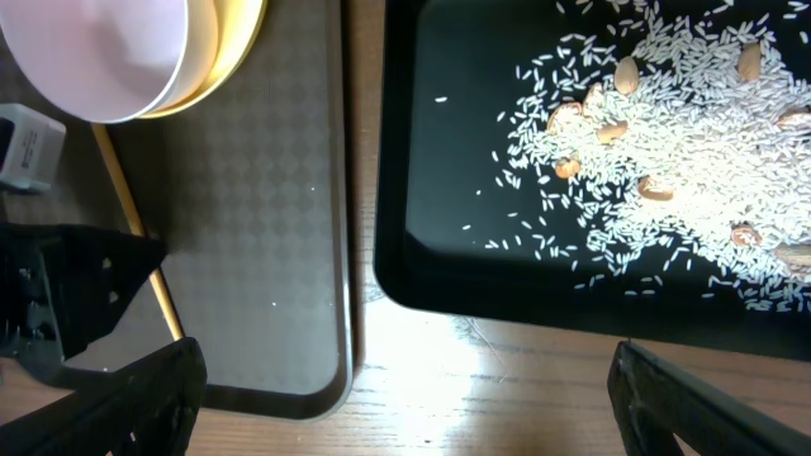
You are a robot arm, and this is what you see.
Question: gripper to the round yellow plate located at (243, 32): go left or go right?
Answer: left

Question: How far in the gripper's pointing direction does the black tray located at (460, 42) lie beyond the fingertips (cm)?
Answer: roughly 18.6 cm

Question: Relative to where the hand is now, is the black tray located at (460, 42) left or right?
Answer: right

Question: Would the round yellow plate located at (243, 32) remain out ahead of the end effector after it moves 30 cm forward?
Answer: no

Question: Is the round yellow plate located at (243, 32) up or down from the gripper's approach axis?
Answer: up

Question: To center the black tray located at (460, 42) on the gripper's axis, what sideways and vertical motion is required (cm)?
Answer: right by 3.3 cm, then up by 6.9 cm

